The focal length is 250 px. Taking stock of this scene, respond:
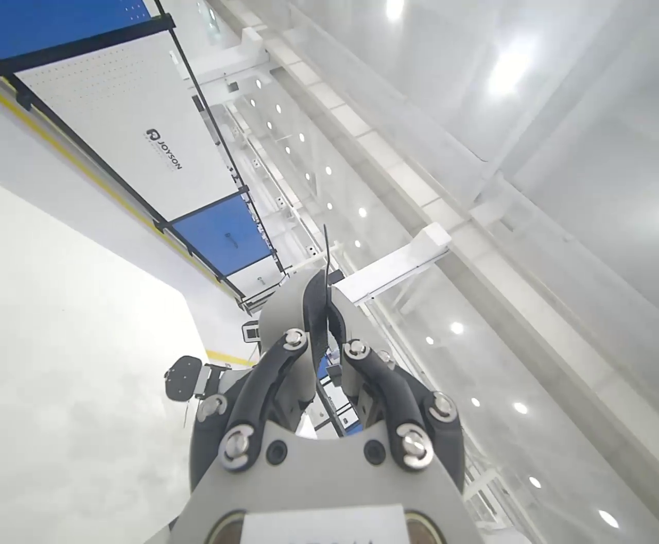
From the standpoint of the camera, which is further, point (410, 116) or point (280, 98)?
point (280, 98)

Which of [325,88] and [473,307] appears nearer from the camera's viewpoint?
[473,307]

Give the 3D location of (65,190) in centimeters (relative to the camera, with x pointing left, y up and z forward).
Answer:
(159.0, 58.8, 137.5)

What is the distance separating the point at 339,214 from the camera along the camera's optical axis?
6122 millimetres

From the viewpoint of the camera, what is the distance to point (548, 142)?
2353mm

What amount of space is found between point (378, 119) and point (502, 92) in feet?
6.62

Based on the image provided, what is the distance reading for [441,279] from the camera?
4.19 metres

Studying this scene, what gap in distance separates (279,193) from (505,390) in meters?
6.70

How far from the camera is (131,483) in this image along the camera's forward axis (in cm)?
32.9

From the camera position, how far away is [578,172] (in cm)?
225.1

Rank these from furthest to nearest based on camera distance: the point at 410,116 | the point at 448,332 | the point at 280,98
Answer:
the point at 280,98
the point at 448,332
the point at 410,116

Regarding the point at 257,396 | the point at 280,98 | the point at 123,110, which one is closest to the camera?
the point at 257,396

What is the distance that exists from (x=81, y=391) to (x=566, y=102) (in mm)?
3691

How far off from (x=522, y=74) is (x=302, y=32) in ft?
15.15

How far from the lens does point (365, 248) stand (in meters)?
5.72

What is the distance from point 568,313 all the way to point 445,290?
1719mm

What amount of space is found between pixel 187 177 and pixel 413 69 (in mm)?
3379

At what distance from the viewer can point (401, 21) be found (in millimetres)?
3064

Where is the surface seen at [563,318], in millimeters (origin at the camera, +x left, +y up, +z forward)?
(-2752, -364, 2640)

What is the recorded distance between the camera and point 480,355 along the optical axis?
396.8cm

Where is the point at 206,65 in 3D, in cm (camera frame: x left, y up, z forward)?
(260.5, 480.1, 495.4)

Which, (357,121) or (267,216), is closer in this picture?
(357,121)

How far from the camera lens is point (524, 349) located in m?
3.30
